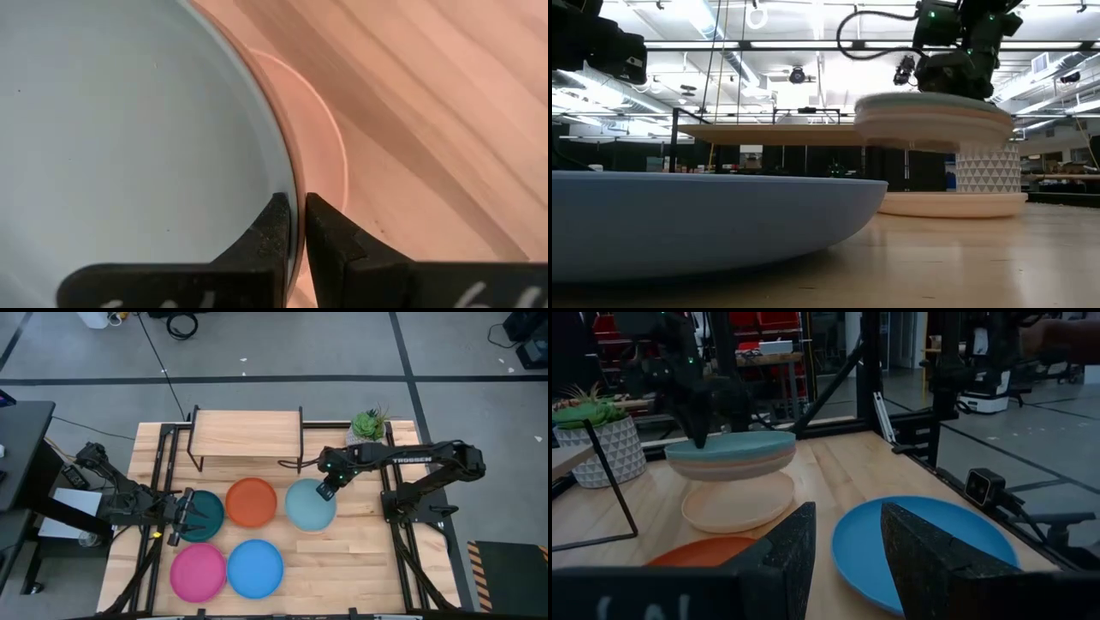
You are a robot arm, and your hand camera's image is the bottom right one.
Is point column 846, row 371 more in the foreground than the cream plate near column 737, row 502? No.
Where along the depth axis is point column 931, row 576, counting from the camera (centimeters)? About 6.8cm from the camera.
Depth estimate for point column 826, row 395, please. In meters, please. Around 0.744m.
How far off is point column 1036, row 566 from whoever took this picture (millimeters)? 311mm from the camera.
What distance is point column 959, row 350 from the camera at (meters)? The camera is 0.757m from point column 959, row 350.
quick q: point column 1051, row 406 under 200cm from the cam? No.
